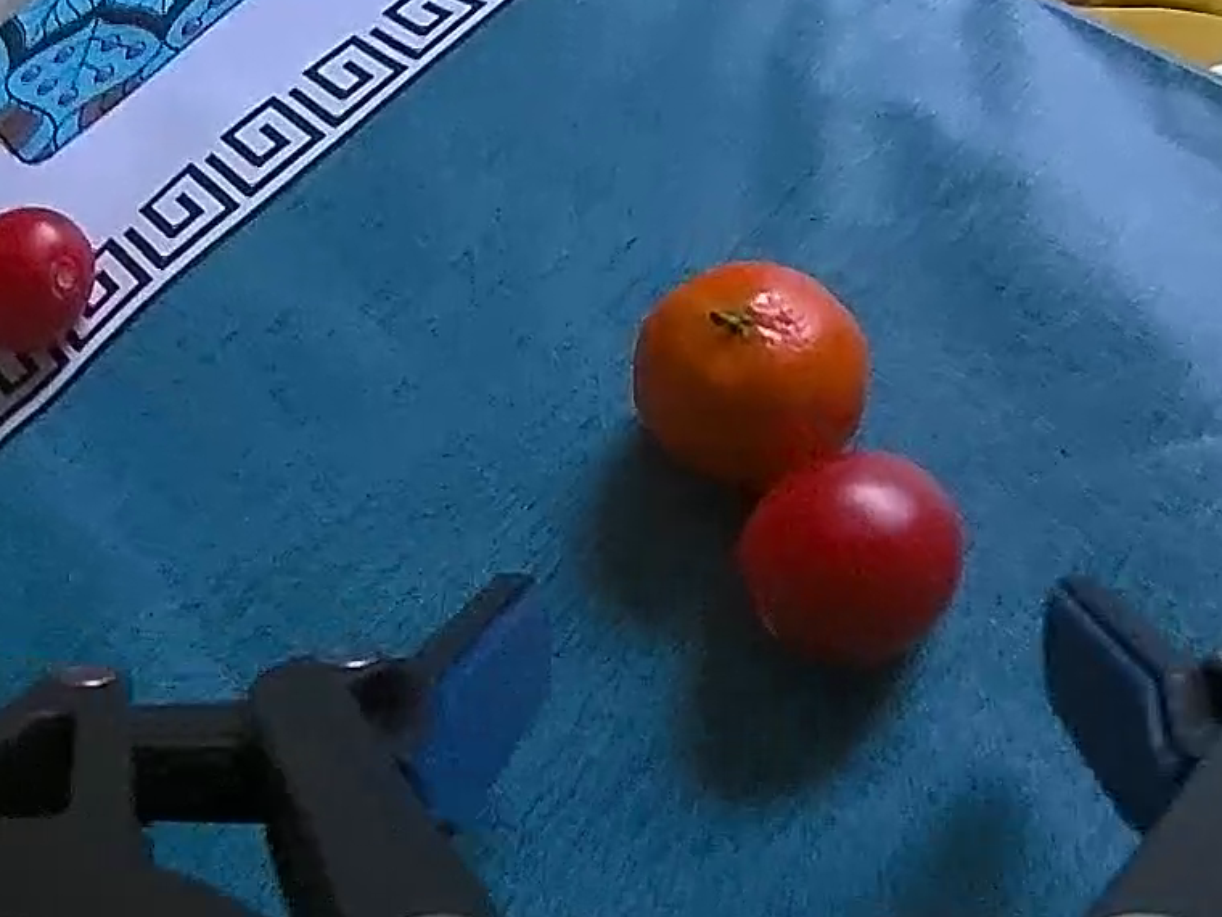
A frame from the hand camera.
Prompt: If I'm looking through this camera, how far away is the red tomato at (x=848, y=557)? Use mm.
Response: Depth: 163 millimetres.

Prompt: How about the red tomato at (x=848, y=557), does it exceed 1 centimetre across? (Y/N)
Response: Y

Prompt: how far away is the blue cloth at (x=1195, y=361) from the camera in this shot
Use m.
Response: Estimated at 0.204 metres.

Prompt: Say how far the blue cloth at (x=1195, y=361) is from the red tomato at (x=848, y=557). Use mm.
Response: I'd say 80 millimetres.

